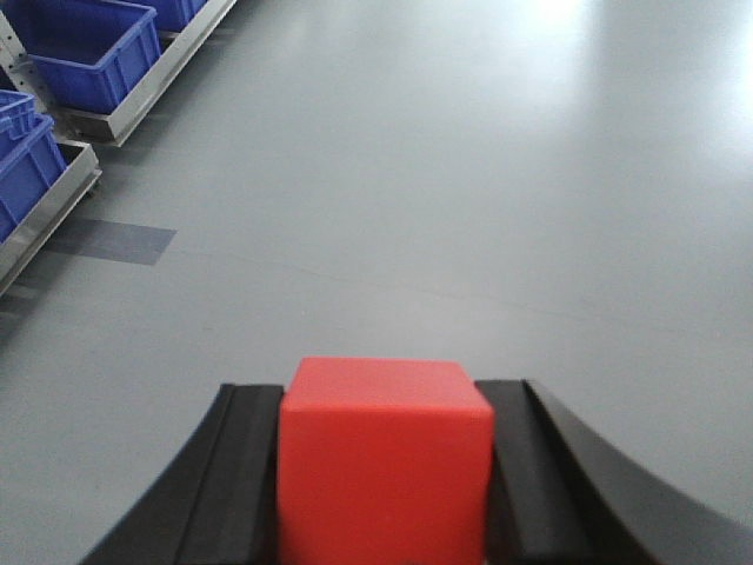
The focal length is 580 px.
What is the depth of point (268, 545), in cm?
8.5
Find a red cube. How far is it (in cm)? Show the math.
Pixel: (385, 465)
Opposite edges: (278, 460), (492, 460)
Span in the image = 492 - 278 = 214 px
Physical span ≈ 3.5 cm
Distance = focal length * physical span / span in the image = 580 * 3.5 / 214 = 9.5 cm
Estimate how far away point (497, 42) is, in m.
2.132
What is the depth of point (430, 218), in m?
1.608
